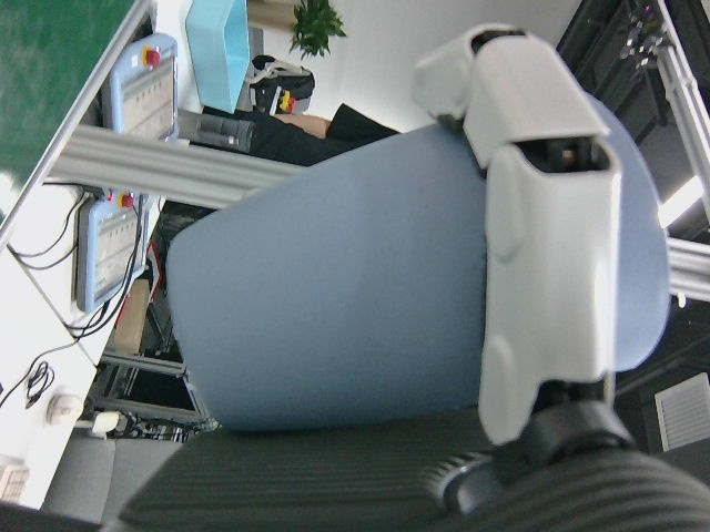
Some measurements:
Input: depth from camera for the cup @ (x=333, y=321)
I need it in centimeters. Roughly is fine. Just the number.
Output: 10
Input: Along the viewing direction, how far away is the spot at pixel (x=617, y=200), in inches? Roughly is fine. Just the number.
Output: 3
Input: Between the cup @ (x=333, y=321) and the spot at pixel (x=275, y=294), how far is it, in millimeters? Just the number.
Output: 13
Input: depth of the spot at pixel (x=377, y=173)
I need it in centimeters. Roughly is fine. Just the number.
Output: 11
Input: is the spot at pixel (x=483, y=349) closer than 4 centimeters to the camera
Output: No.
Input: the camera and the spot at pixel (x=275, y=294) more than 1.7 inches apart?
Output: Yes.
